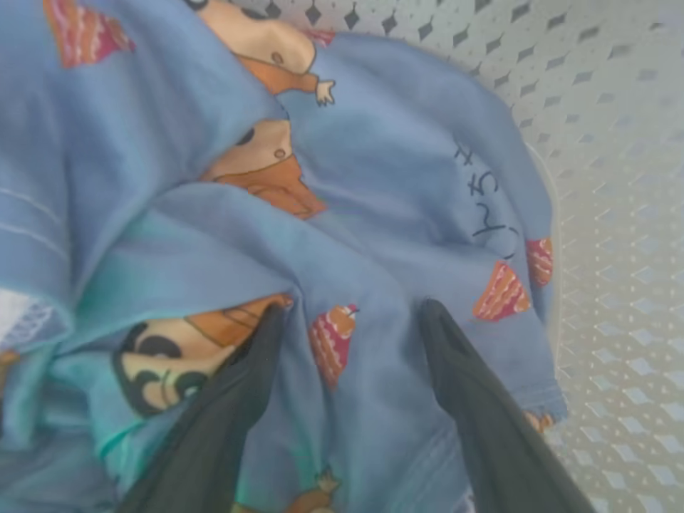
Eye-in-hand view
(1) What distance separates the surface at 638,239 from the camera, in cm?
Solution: 10.4 cm
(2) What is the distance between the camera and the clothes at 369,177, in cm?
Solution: 11.2 cm
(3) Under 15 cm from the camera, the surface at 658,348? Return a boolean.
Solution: true
